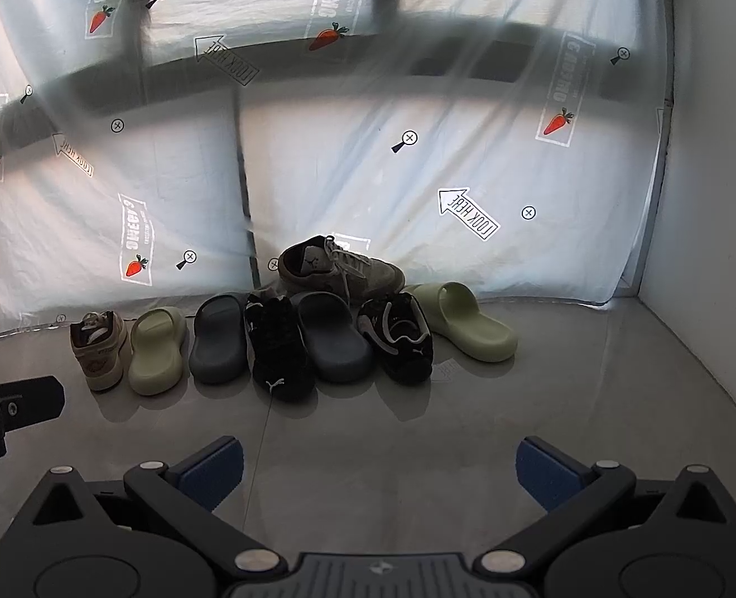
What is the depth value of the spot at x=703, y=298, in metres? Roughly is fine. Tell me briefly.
From where the picture was taken, the spot at x=703, y=298 is about 0.62 m away.
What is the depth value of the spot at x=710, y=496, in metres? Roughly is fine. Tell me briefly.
From where the picture was taken, the spot at x=710, y=496 is about 0.06 m away.
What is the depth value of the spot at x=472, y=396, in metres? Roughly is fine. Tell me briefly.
From where the picture was taken, the spot at x=472, y=396 is about 0.58 m away.
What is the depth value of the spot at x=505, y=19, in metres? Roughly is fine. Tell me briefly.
From where the picture was taken, the spot at x=505, y=19 is about 0.59 m away.
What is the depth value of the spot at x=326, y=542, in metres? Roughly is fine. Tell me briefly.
From where the picture was taken, the spot at x=326, y=542 is about 0.38 m away.
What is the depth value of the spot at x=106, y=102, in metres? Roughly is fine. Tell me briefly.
From where the picture was taken, the spot at x=106, y=102 is about 0.64 m away.
